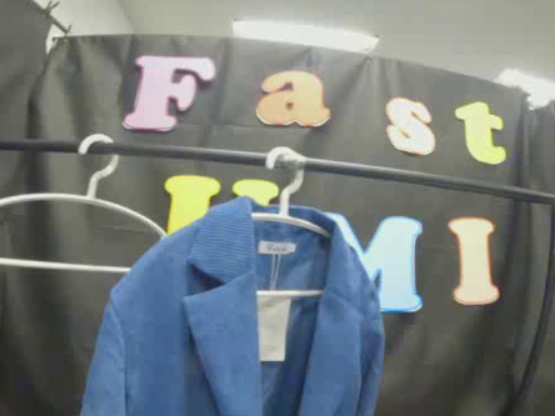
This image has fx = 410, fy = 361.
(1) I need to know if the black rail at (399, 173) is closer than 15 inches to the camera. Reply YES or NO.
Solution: NO
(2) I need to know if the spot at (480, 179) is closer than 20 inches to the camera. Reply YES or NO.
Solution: NO
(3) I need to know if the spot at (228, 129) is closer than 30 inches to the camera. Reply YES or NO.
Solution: NO
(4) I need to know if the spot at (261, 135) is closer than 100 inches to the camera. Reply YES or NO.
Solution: YES
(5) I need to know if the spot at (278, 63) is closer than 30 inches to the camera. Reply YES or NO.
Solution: NO
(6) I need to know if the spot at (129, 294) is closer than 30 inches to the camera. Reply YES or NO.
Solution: YES
